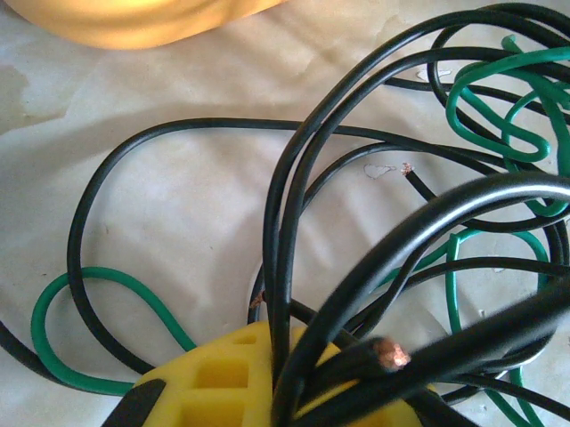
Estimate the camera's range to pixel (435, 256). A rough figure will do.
approximately 12 cm
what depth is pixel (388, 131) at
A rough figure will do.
approximately 13 cm
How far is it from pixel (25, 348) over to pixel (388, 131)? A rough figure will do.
approximately 13 cm
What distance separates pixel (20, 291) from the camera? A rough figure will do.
approximately 9 cm
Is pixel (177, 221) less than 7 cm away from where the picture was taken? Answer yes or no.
no
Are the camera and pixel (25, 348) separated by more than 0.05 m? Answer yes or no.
yes
